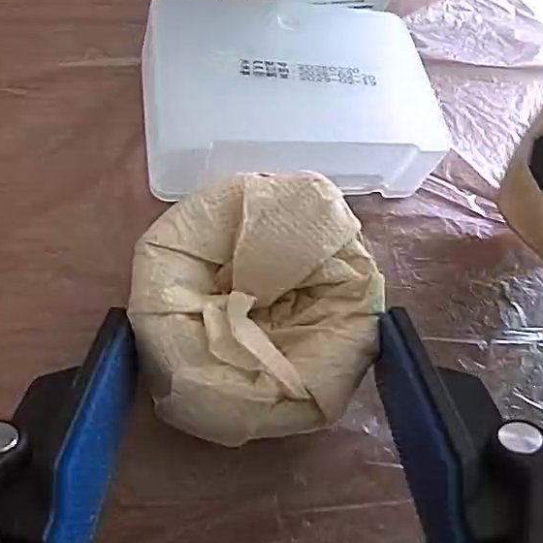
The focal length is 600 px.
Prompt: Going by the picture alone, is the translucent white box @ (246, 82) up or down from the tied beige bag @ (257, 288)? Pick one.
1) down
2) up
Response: 2) up

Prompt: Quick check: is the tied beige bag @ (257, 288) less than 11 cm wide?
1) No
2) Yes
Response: 2) Yes

